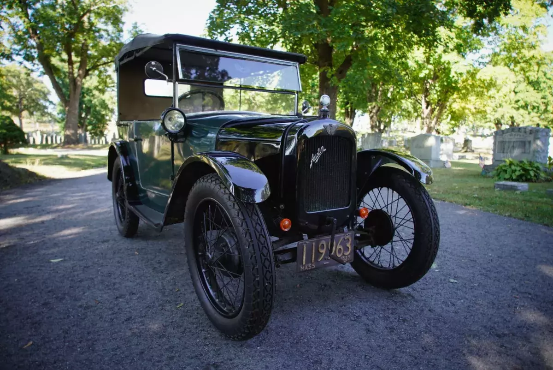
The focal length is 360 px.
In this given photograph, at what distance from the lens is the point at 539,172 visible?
1062 cm

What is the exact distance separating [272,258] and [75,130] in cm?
2500

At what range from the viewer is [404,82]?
12.9m

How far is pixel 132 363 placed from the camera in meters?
2.09

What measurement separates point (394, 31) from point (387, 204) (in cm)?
875

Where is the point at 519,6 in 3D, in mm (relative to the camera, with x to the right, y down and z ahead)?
(15065, -11038, 22609)

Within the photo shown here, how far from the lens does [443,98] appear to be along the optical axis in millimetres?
24344

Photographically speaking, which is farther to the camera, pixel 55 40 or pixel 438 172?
pixel 55 40

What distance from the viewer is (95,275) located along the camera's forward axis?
3395mm

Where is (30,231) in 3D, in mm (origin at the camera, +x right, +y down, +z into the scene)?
(-3248, 612, 4820)

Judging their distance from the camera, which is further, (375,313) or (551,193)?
(551,193)

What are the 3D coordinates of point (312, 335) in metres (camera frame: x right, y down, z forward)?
(0.24, 0.99, 2.40)

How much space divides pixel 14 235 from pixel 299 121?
13.6ft

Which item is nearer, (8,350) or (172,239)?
(8,350)

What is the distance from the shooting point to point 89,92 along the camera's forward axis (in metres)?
36.2

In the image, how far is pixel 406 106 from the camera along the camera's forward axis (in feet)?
91.7

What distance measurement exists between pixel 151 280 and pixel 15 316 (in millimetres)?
1020

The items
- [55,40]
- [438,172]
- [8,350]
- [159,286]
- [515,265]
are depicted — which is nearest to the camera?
[8,350]

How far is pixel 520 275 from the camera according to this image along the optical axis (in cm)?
348

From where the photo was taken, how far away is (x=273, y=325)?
2.54 metres

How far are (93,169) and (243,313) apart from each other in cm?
1259

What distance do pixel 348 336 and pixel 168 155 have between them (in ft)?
7.72

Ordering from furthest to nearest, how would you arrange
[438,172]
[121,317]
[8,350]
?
[438,172] → [121,317] → [8,350]
